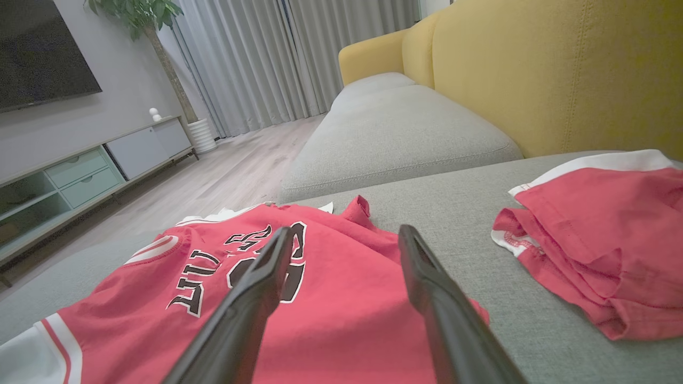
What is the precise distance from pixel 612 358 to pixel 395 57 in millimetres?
2707

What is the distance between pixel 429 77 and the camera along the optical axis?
1430mm

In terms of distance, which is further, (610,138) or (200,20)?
(200,20)

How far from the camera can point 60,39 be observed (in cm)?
185.4

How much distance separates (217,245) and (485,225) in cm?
30.6

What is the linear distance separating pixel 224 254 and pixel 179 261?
0.176 feet

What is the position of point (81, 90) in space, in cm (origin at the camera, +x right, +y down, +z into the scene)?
(-205.3, -97.3, 197.5)

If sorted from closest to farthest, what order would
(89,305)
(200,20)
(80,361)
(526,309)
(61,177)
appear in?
1. (526,309)
2. (80,361)
3. (89,305)
4. (61,177)
5. (200,20)

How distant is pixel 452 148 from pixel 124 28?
349.8cm

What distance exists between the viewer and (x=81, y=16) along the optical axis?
208.6 cm

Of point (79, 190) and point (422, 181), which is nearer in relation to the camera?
point (422, 181)

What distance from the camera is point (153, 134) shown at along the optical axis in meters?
2.33

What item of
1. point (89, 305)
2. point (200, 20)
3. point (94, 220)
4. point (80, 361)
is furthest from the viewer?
point (200, 20)

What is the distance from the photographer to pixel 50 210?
1637mm

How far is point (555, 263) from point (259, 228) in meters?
0.32

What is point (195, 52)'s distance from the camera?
3218 mm

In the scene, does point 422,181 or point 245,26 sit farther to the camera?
point 245,26

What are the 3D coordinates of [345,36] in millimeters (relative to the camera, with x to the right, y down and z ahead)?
(43, -2100, 3077)

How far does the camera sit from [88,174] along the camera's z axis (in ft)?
5.80

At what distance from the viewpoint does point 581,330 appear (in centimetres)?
15.8

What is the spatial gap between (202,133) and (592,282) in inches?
138.03

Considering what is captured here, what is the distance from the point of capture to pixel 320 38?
10.187 feet

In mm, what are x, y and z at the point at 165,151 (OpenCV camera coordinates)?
(-1649, -584, 2429)
